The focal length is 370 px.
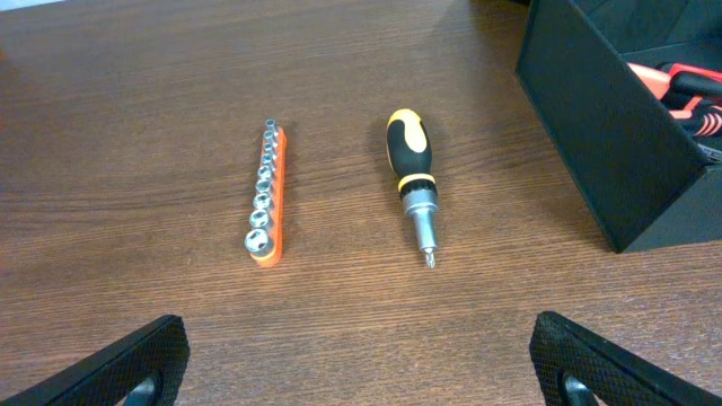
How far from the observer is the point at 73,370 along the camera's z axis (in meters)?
0.064

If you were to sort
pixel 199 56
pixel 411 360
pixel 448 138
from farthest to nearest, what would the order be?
pixel 199 56 → pixel 448 138 → pixel 411 360

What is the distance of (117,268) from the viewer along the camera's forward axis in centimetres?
25.3

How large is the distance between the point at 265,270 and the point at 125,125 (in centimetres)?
22.4

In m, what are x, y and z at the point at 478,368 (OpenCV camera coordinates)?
(0.061, 0.086, 0.191)

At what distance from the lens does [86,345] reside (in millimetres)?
225

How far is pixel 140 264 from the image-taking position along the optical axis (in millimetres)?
253

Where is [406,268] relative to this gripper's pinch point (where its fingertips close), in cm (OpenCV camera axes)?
(2.9, 0.7, 13.2)

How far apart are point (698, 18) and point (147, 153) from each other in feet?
1.540

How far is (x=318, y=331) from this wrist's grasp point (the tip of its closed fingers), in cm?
12.6

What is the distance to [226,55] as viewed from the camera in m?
0.389

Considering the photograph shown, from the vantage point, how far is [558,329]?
8.4 cm

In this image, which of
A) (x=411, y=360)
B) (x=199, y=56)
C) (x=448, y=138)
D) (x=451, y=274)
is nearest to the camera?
(x=411, y=360)

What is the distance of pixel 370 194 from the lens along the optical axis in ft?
0.863

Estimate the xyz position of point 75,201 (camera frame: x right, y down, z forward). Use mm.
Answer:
(-234, -2, 296)

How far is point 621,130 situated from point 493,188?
0.080 m

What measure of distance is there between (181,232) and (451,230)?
0.191 metres

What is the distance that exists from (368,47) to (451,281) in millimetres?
254

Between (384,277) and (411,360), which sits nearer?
(411,360)

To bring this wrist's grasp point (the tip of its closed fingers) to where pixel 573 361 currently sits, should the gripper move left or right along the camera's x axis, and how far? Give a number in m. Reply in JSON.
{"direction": "right", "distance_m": 0.047}

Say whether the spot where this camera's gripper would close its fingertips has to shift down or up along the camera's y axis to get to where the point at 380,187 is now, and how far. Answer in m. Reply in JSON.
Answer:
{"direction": "up", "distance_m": 0.045}

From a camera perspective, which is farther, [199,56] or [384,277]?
[199,56]

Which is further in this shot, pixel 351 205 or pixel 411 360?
pixel 351 205

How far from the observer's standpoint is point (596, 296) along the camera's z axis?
204mm

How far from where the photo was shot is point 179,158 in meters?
0.308

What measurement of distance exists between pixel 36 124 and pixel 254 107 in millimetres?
229

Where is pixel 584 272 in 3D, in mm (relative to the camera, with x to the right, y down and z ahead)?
(130, 40, 212)
